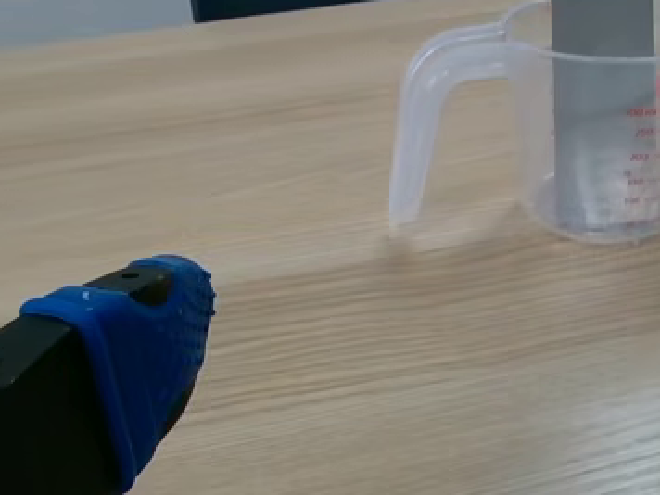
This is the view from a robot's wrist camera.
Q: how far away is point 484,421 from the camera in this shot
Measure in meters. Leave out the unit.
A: 0.23
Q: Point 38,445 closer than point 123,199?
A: yes
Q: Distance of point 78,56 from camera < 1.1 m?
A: yes
